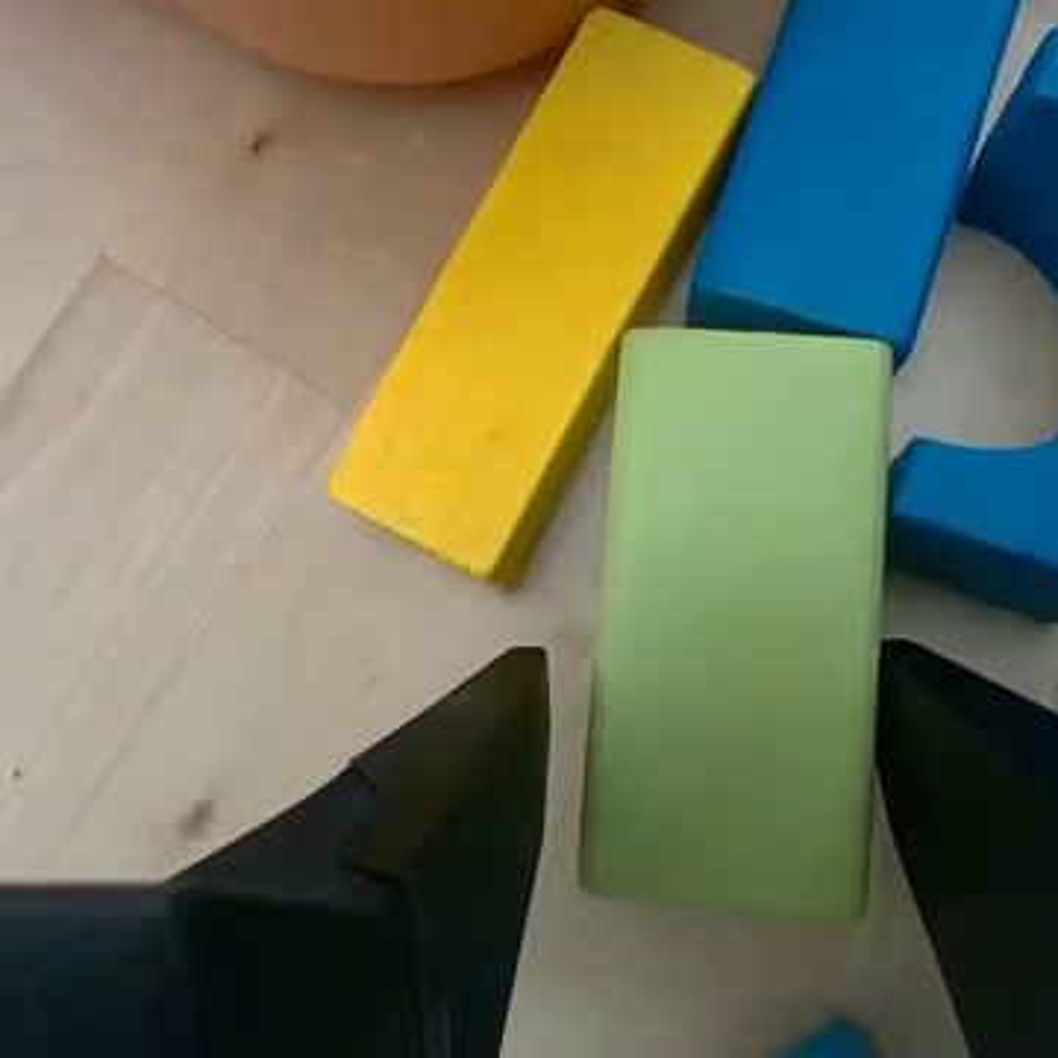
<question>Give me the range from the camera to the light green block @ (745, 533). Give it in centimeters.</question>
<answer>10.0</answer>
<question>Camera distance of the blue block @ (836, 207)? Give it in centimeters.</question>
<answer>11.1</answer>
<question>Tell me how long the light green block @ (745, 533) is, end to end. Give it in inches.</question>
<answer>2.4</answer>
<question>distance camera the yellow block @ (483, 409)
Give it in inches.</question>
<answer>4.7</answer>
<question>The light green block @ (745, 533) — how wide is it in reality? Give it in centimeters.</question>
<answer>2.8</answer>
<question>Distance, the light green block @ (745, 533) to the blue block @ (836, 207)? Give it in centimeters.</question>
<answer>4.1</answer>
